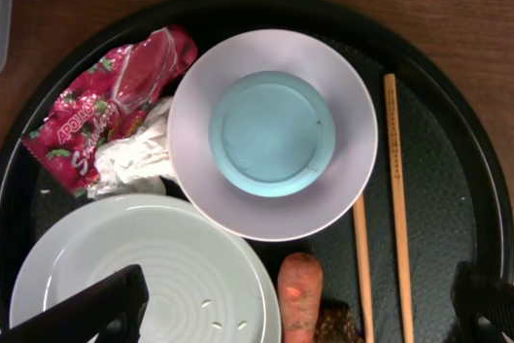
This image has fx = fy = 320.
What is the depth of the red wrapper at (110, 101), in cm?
21.6
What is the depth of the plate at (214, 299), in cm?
22.0
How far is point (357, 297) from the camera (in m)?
0.238
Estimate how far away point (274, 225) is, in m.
0.194
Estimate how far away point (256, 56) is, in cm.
17.8
